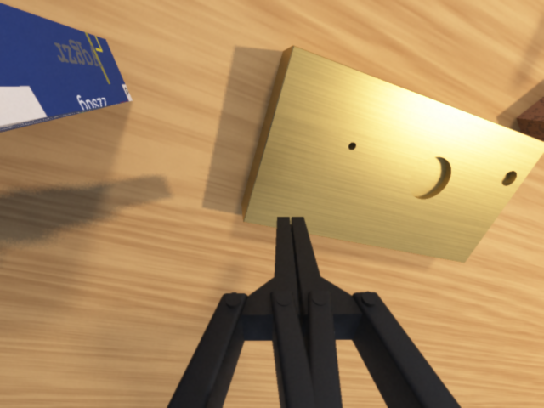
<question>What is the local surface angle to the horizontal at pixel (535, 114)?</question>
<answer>90°</answer>
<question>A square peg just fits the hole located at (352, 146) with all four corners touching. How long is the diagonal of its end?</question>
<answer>0.2 inches</answer>
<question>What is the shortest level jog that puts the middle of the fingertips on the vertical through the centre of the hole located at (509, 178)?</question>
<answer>6.4 inches</answer>
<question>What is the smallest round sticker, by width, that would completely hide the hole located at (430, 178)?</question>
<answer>1.2 inches</answer>
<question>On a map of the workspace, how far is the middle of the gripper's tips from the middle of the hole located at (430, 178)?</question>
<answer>4.0 inches</answer>
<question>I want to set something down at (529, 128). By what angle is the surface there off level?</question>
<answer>90°</answer>
